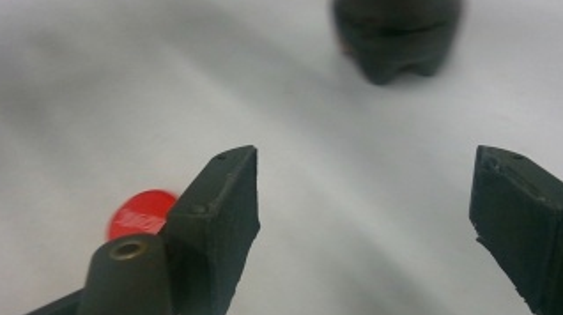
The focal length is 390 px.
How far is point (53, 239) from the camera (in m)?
0.158
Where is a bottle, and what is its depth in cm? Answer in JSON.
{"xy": [397, 0], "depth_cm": 14.3}
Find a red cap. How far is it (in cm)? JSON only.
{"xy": [138, 216], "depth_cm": 15.1}
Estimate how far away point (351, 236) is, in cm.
14.6
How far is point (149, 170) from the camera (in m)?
0.174
